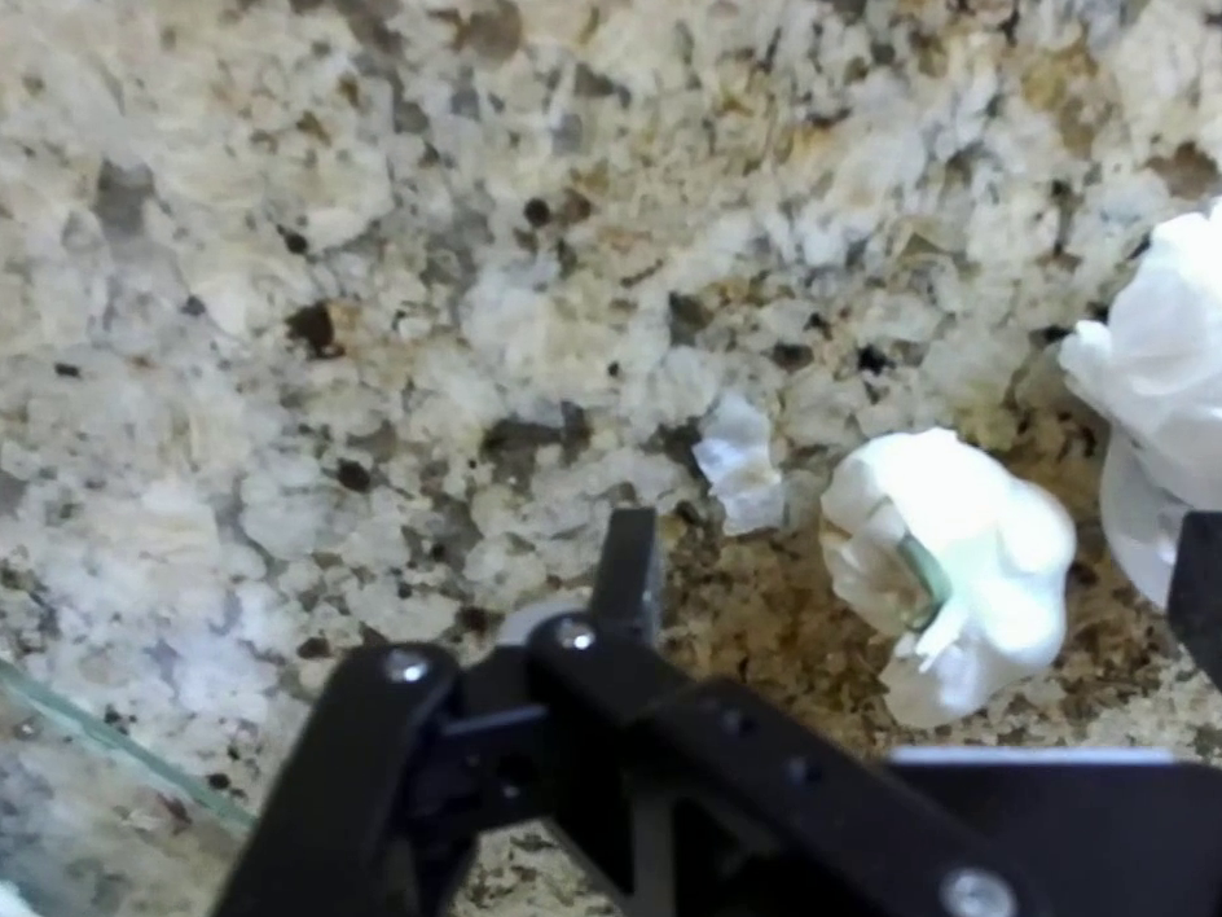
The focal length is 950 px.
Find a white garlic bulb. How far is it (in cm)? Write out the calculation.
Pixel: (948, 539)
Edge pixels: (896, 434), (1011, 682)
Span in pixels = √((1011 - 896)² + (682 - 434)²) = 273 px
Real span ≈ 4.7 cm
Depth = focal length · real span / span in pixels = 950 · 4.7 / 273 = 16.4 cm
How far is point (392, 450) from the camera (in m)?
0.180
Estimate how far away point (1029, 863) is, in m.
0.082
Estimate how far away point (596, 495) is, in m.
0.185
